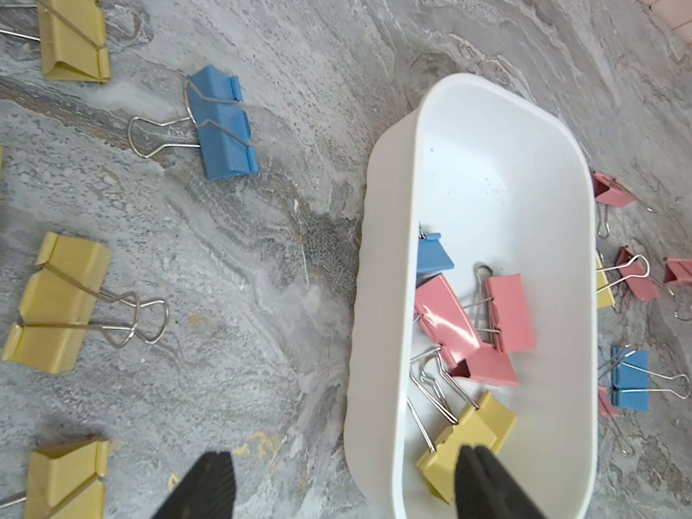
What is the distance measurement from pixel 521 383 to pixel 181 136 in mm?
269

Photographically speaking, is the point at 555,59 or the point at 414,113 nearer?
the point at 414,113

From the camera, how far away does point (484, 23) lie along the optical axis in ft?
1.11

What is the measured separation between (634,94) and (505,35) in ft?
0.72

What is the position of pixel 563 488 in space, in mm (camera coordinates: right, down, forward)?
(133, 130, 274)

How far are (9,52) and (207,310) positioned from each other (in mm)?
138

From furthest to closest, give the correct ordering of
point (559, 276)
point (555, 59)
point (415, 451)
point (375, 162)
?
1. point (555, 59)
2. point (559, 276)
3. point (415, 451)
4. point (375, 162)

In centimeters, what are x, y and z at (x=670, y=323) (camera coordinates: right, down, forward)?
(35.7, 6.5, 47.7)

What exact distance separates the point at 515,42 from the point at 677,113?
314 mm

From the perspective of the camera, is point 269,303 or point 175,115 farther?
point 269,303

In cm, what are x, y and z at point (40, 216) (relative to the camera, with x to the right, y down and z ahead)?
(-13.2, -1.8, 18.3)

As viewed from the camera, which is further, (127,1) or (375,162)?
(375,162)

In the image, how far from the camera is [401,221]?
21.3 cm

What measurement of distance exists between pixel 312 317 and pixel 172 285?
0.08 metres

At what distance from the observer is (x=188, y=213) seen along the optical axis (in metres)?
0.21

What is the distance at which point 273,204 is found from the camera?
23.9cm

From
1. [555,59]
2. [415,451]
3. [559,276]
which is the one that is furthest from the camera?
[555,59]

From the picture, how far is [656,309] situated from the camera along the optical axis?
464 mm

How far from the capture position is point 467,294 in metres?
0.31

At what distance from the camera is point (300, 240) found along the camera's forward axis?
248 millimetres

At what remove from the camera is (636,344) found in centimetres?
43.7

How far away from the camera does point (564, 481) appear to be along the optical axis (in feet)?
0.90

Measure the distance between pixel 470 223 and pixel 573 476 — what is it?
0.529 feet
